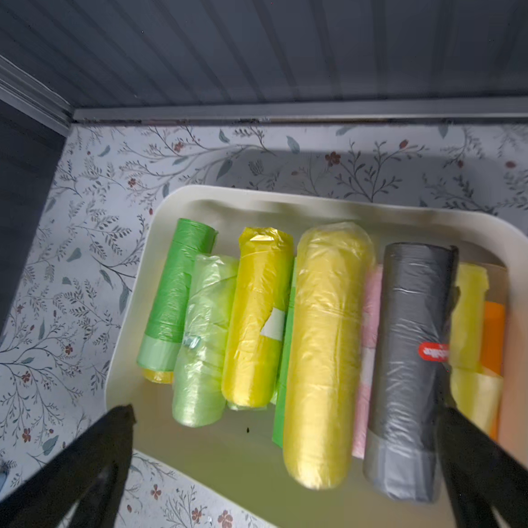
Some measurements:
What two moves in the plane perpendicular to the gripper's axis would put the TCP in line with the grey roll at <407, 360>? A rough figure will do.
right 3 in and down 2 in
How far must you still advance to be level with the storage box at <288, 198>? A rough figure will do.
about 9 in
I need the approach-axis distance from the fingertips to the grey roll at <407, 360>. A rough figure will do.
about 3 in
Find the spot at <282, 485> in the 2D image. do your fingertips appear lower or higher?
higher
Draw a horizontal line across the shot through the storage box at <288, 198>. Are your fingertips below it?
yes
